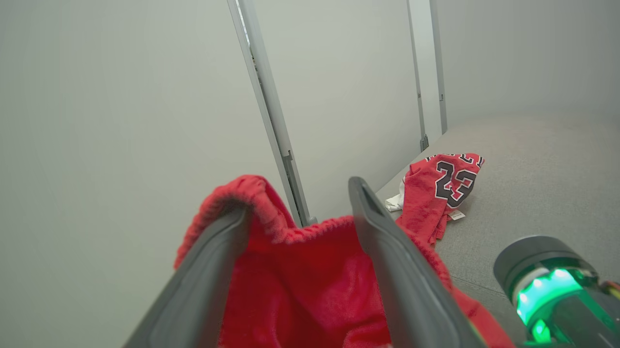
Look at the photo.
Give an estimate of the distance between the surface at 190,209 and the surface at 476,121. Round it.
Straight-line distance, the surface at 190,209 to the surface at 476,121: 113 centimetres.

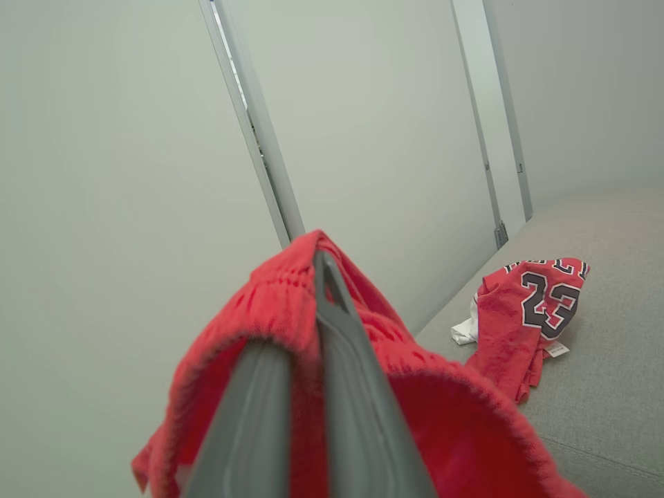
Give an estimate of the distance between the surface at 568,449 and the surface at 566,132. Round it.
Straight-line distance, the surface at 568,449 to the surface at 566,132: 105 centimetres.

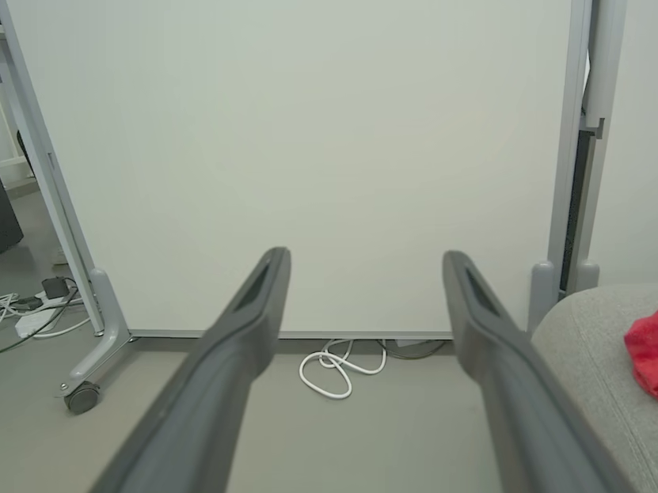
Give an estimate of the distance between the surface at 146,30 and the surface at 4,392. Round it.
Straight-line distance, the surface at 146,30 to the surface at 4,392: 87 centimetres.

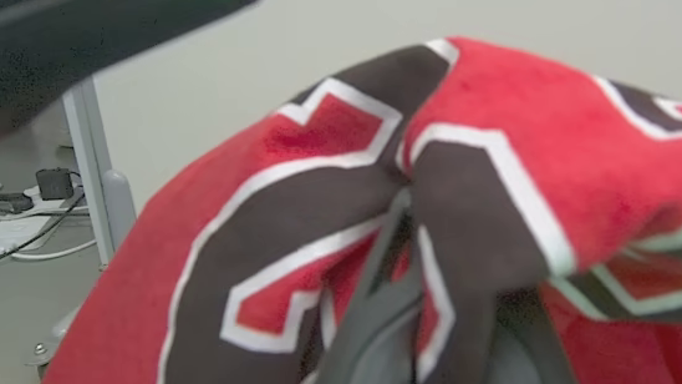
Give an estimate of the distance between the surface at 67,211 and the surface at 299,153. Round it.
Straight-line distance, the surface at 67,211 to the surface at 299,153: 137 centimetres.

